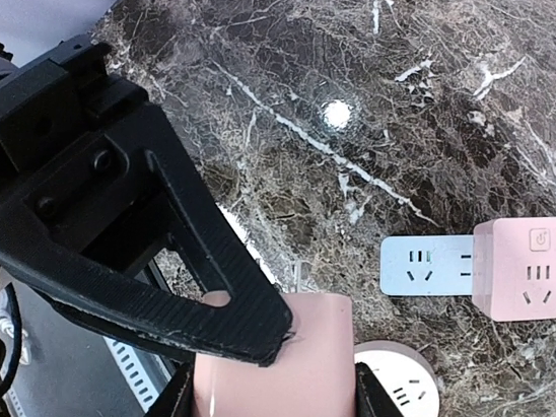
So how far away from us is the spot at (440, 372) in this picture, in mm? 245
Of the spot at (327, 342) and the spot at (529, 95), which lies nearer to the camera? spot at (327, 342)
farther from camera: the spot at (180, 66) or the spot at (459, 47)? spot at (180, 66)
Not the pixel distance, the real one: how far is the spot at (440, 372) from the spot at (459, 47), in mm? 284
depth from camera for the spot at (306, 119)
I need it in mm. 310
